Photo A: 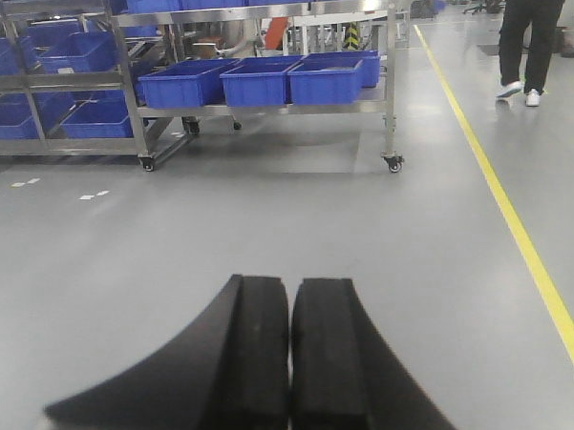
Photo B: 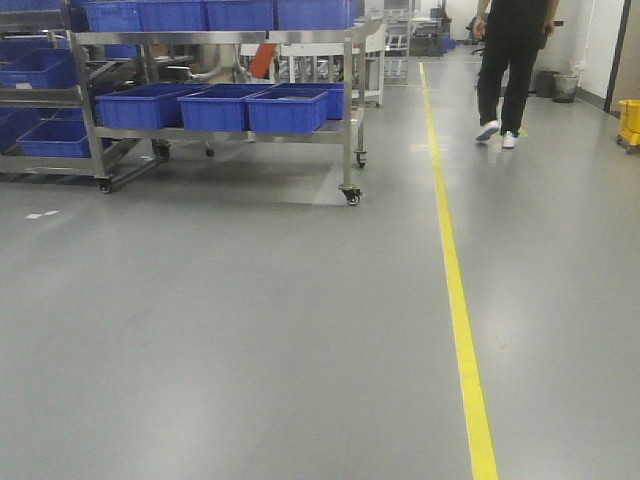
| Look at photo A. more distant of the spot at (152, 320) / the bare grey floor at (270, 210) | The bare grey floor at (270, 210) |
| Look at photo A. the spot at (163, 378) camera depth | 0.07 meters |
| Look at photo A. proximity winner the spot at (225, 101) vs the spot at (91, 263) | The spot at (91, 263) |
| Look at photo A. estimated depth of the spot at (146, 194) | 2.53 meters |
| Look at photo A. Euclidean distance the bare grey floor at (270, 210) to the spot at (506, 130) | 1.66 meters |
